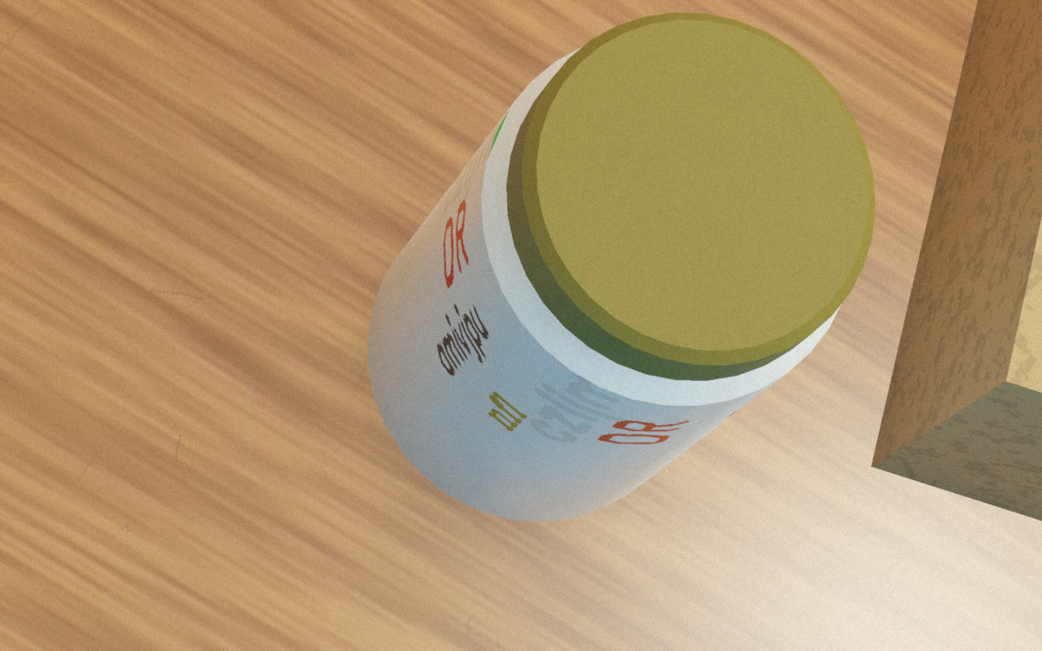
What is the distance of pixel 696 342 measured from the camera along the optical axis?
1.841 feet

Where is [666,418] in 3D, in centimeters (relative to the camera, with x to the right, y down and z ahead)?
(2.5, 1.6, 58.9)

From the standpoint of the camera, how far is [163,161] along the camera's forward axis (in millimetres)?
680

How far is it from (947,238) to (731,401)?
12.8 cm

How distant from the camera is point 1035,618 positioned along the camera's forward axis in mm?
700

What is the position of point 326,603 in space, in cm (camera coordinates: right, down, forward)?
(-3.8, 5.4, 66.6)

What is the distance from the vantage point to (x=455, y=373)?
24.36 inches

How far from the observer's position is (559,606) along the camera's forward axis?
2.220 feet

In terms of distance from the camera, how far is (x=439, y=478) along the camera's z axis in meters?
0.666

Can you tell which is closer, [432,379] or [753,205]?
[753,205]

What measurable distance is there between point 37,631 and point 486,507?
0.090 metres

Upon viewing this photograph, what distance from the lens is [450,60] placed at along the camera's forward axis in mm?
700

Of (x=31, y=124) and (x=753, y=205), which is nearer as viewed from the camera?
(x=753, y=205)

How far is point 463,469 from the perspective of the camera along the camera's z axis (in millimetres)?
652

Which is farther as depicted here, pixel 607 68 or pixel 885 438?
pixel 885 438

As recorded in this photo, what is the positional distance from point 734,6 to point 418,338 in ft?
0.419
